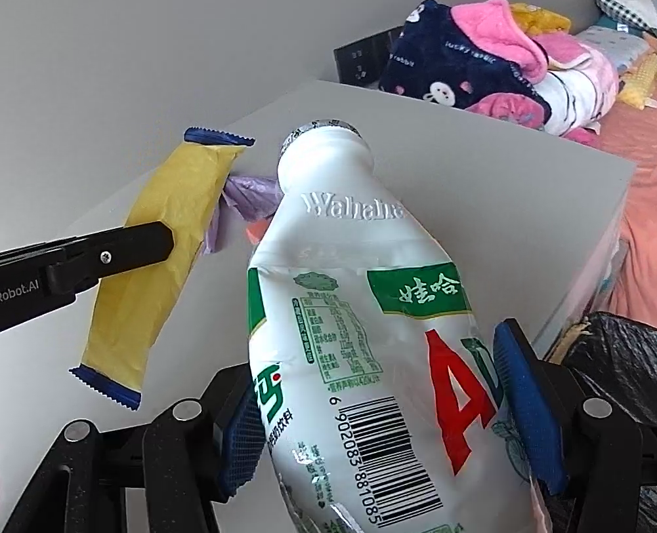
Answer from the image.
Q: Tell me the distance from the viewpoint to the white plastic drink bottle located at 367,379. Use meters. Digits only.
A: 0.085
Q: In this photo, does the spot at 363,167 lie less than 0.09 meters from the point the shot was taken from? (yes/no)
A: no
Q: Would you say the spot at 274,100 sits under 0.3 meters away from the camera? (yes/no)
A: no
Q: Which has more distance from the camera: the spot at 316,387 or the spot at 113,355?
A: spot at 113,355
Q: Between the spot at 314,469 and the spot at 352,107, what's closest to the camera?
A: spot at 314,469
